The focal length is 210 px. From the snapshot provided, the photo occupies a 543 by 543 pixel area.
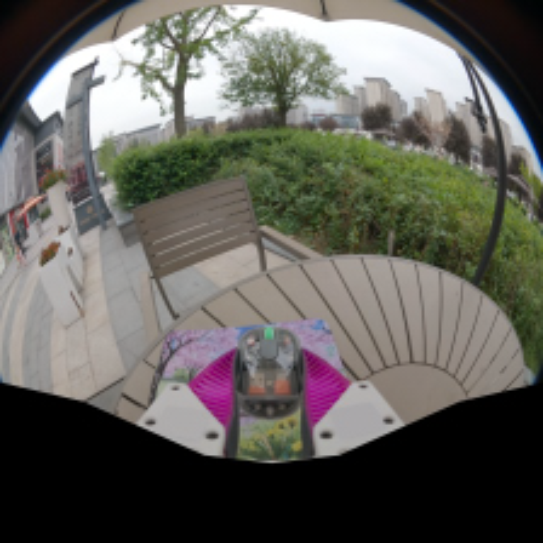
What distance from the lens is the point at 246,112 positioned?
470.9cm

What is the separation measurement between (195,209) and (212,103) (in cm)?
555.0

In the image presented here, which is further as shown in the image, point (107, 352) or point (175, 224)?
point (107, 352)

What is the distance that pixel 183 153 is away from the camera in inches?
105.36

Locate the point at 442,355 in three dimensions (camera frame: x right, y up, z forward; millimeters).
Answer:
(278, -138, 236)

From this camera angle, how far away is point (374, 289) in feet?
1.249

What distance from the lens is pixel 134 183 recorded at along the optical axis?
7.748 ft

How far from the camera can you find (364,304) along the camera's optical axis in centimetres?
35.2

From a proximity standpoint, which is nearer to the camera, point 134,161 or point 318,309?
point 318,309

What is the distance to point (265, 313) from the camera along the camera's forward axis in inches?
13.99

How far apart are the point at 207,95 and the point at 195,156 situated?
3.049 meters

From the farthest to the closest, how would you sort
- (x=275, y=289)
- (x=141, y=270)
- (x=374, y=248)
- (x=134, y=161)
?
(x=134, y=161) > (x=141, y=270) > (x=374, y=248) > (x=275, y=289)

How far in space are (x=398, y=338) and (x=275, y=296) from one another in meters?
0.231

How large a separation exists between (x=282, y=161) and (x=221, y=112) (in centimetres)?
387.2

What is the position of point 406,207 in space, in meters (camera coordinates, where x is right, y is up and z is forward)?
(1.027, 0.485, 1.334)

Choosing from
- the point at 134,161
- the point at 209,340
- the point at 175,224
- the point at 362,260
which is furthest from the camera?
the point at 134,161

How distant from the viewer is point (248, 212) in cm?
89.9

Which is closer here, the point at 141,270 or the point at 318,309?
the point at 318,309

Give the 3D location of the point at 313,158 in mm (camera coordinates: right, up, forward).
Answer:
(532, 1413, 2382)

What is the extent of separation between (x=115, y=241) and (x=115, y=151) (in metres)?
2.728

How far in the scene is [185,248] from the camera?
0.786 m

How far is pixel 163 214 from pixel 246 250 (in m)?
1.368

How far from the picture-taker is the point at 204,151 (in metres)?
2.890
